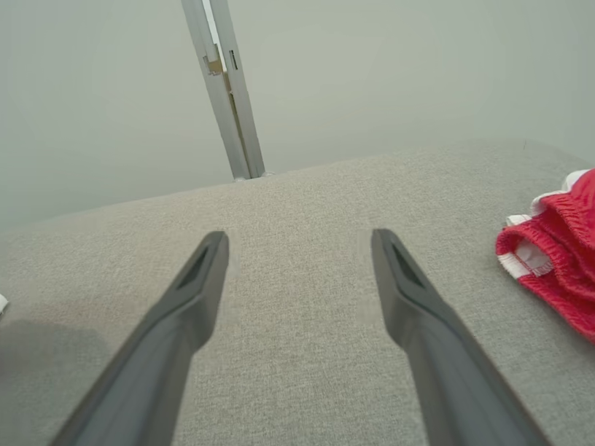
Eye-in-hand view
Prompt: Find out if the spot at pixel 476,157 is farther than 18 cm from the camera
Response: Yep

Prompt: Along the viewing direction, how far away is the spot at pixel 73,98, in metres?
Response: Somewhere near 0.690 m.

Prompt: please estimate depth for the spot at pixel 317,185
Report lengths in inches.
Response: It's about 17.7 in away.

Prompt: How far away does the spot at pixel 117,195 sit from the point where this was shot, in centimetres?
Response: Somewhere near 80.8 cm.

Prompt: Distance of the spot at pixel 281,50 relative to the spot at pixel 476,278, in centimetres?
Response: Straight line: 57.2 cm.

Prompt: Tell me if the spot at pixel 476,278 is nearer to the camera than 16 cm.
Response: Nope

